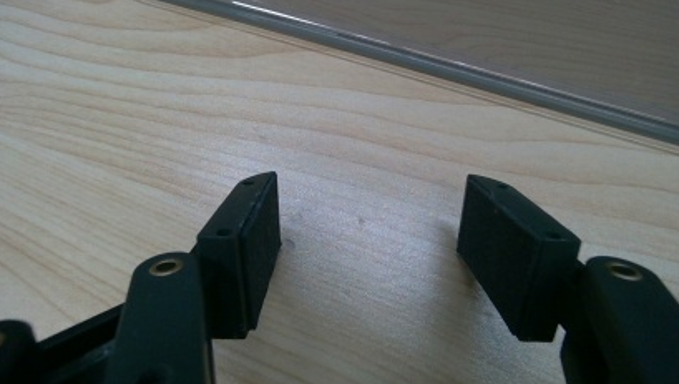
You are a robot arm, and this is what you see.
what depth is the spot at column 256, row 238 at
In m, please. 0.074
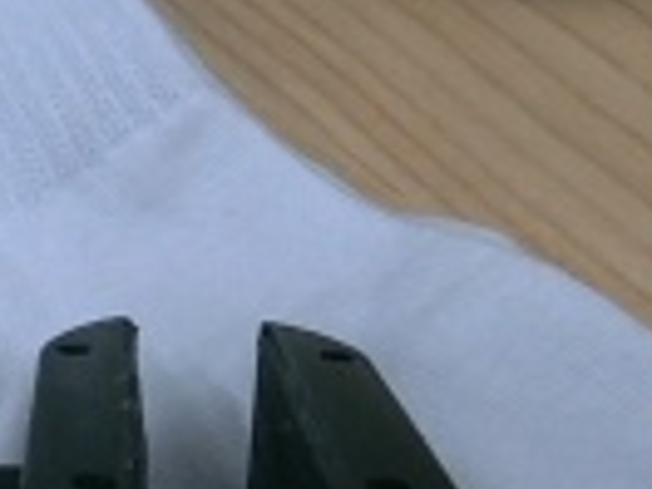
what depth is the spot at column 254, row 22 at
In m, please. 0.156
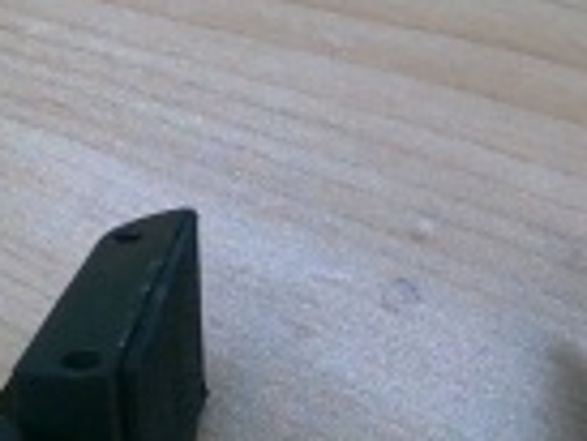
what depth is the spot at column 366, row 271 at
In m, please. 0.120
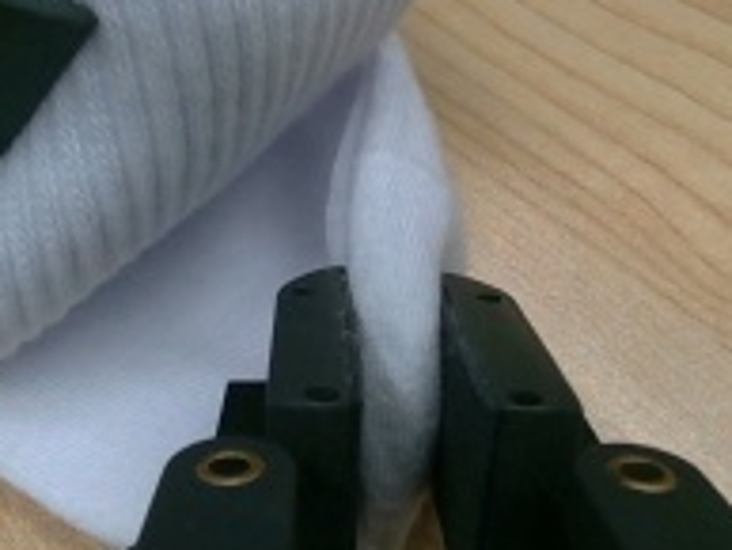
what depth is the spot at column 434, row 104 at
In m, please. 0.144
